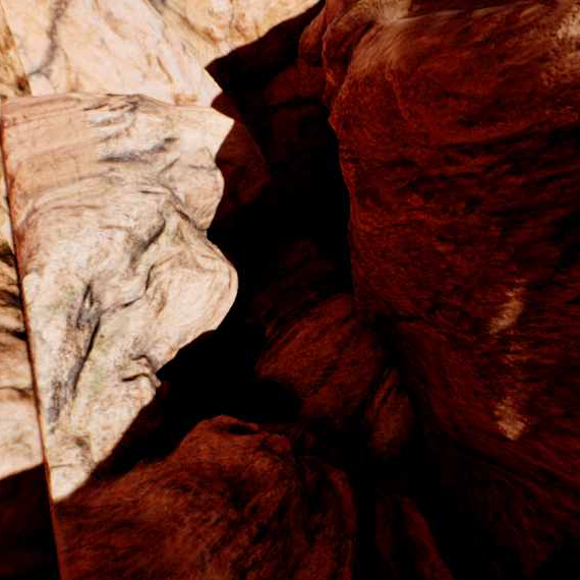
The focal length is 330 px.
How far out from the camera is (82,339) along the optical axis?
21.6 feet

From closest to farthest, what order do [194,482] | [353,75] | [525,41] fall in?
[525,41], [194,482], [353,75]

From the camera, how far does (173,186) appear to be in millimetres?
8858

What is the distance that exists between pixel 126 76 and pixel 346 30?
7565 millimetres

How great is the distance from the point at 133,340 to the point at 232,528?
15.3 ft

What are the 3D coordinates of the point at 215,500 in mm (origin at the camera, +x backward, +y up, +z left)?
(-5543, -3526, 1252)

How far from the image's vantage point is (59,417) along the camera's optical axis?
235 inches

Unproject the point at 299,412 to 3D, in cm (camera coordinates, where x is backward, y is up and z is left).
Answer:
(-1204, -450, -36)

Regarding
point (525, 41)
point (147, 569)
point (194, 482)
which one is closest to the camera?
point (525, 41)

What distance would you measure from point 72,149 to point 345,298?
386 inches

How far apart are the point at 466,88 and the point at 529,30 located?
2.67 ft

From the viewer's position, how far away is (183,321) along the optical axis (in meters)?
9.17

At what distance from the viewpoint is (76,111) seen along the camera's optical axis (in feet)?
27.2

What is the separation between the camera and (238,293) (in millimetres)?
16368

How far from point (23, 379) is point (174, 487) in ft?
12.9

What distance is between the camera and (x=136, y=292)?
301 inches

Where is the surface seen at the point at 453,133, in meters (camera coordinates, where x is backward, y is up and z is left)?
(-4.97, 2.42, -2.53)

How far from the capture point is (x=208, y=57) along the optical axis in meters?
19.8

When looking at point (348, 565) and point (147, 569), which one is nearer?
point (147, 569)

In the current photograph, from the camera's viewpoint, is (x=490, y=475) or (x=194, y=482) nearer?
(x=194, y=482)

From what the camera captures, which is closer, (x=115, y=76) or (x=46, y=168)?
(x=46, y=168)

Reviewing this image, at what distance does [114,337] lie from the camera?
7.58 meters

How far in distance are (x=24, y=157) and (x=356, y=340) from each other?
1073cm
